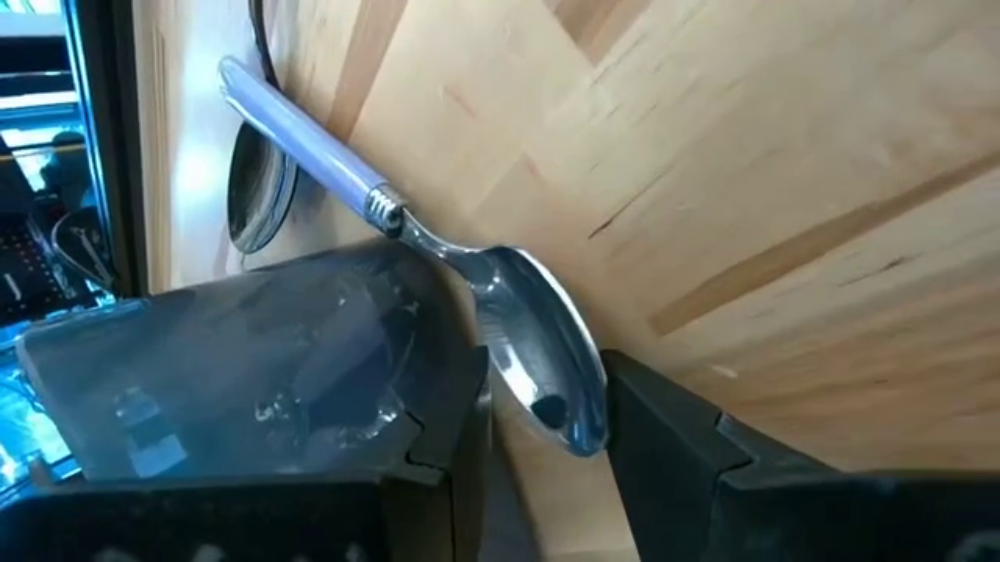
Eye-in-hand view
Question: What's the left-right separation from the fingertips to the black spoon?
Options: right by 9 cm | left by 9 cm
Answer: left by 9 cm

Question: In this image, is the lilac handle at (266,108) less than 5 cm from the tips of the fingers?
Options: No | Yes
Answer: No

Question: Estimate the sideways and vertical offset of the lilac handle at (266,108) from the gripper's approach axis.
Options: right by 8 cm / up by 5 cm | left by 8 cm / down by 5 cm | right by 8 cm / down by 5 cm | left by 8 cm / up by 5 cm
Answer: left by 8 cm / up by 5 cm

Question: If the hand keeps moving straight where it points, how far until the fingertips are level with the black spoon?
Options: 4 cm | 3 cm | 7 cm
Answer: 7 cm

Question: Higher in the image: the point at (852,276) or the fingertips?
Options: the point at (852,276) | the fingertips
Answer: the point at (852,276)

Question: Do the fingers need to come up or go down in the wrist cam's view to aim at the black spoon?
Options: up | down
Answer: up

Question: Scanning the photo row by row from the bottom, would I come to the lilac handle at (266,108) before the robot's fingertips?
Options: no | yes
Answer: no

